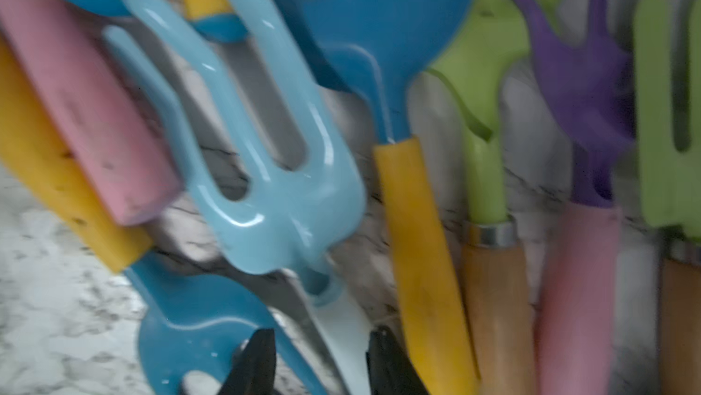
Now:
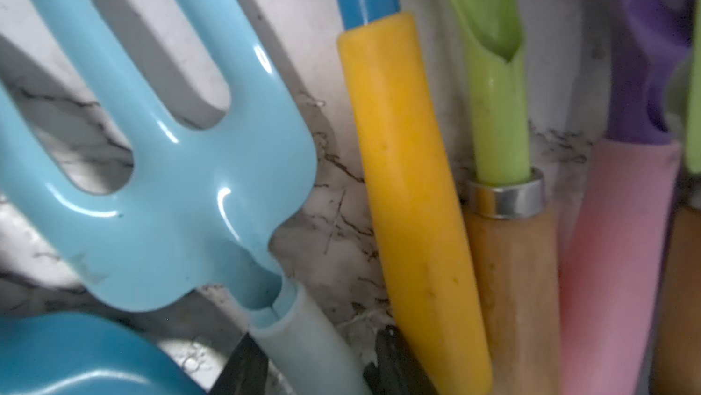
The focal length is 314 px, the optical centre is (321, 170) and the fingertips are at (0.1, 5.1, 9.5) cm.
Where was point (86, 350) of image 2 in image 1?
[225, 302]
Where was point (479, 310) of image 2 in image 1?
[464, 326]
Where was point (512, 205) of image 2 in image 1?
[492, 238]
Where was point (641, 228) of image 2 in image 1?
[594, 268]
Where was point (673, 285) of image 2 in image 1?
[668, 323]
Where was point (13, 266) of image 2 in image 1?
[176, 247]
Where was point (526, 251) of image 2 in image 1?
[501, 272]
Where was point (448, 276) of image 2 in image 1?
[441, 302]
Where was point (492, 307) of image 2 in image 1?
[477, 316]
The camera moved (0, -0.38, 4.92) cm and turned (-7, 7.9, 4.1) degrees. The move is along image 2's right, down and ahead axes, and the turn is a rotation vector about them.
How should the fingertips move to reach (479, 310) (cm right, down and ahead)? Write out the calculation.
Same point in image 1: (464, 326)
Lens distortion: small
With the camera's turn undone = (464, 326) rotated by (7, -7.9, -4.1) degrees = (417, 266)
Parallax in x = 417 - 479 = -62 px
Pixels from centre = 417 - 321 = 96 px
Depth = (focal length * move right - pixels from centre * move ahead) / parallax = (314 * 0 - 96 * 4.92) / (-62) = (0 - 472.32) / (-62) = -472.32 / (-62) = 7.6 cm
Right of the camera: about 3.8 cm
Down from the camera: about 3.2 cm
Offset = (right, down, depth) - fingertips = (3.8, 3.2, 7.6) - (0.1, 5.1, 9.5) = (3.7, -1.9, -1.9) cm
Between the fingers? no
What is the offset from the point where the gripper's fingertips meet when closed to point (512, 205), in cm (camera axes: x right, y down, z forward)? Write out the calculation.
Same point in image 1: (492, 238)
Lens distortion: small
With the camera's turn undone = (492, 238) rotated by (7, -7.9, -4.1) degrees = (440, 186)
Parallax in x = 440 - 512 = -72 px
Pixels from centre = 440 - 321 = 119 px
Depth = (focal length * move right - pixels from centre * move ahead) / parallax = (314 * 0 - 119 * 4.92) / (-72) = (0 - 585.48) / (-72) = -585.48 / (-72) = 8.1 cm
Right of the camera = (x - centre x) * depth / focal length = (512 - 321) * 8.1 / 314 = 4.9 cm
Down from the camera = (y - centre y) * depth / focal length = (205 - 170) * 8.1 / 314 = 0.9 cm
Offset = (right, down, depth) - fingertips = (4.9, 0.9, 8.1) - (0.1, 5.1, 9.5) = (4.8, -4.2, -1.4) cm
Between the fingers? no
